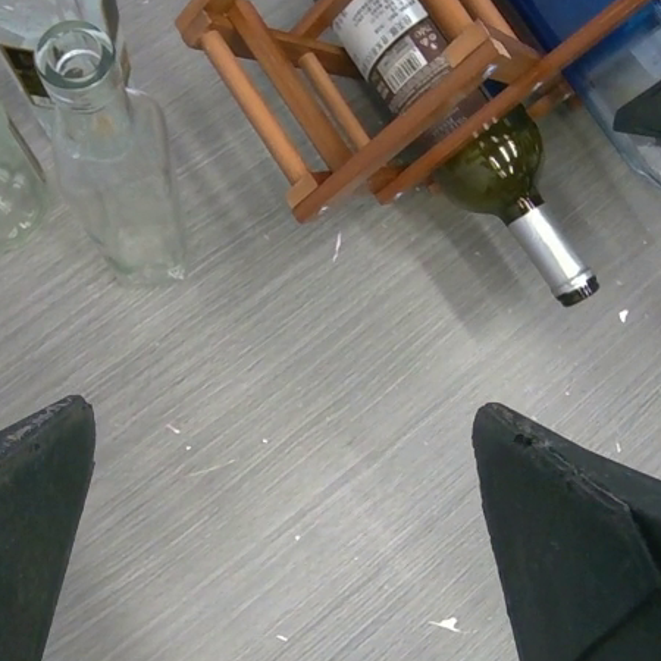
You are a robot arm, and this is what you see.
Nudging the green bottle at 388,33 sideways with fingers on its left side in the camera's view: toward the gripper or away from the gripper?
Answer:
Away from the gripper.
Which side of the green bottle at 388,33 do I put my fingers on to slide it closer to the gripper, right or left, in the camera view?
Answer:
Right.
